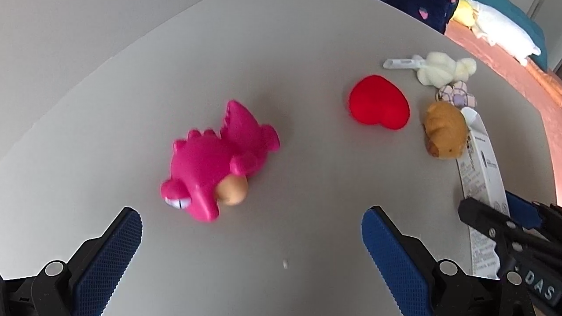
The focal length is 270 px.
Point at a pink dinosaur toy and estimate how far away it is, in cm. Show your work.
Pixel: (211, 167)
Opposite edges: (183, 139), (247, 183)
Size in pixels = √((247 − 183)² + (183 − 139)²) = 78 px
True size ≈ 3.6 cm
Depth = focal length × true size / size in pixels = 270 × 3.6 / 78 = 12.5 cm
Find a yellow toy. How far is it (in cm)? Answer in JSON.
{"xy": [444, 123], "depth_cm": 17.1}
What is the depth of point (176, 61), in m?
0.21
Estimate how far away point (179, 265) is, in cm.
12.6
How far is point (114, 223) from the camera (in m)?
0.09
